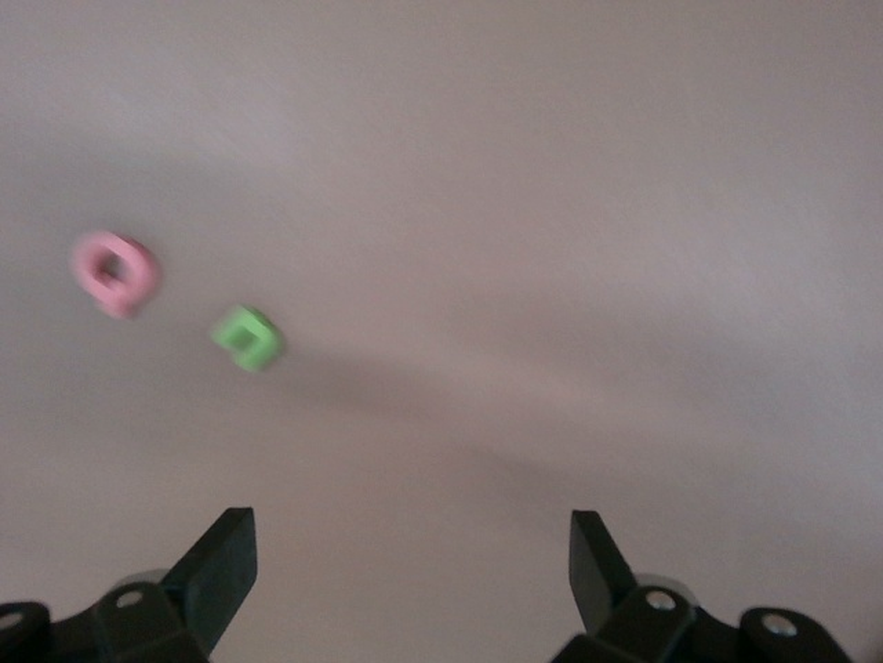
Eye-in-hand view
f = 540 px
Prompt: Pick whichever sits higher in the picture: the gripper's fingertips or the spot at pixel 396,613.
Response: The gripper's fingertips.

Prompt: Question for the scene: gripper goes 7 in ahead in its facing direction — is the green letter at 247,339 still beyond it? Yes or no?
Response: No.

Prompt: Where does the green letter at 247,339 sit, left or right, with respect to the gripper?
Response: Left.

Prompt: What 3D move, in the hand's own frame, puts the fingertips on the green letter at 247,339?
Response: Left by 3.5 in / up by 2.1 in / forward by 4.2 in.

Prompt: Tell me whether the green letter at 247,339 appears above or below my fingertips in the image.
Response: Above.

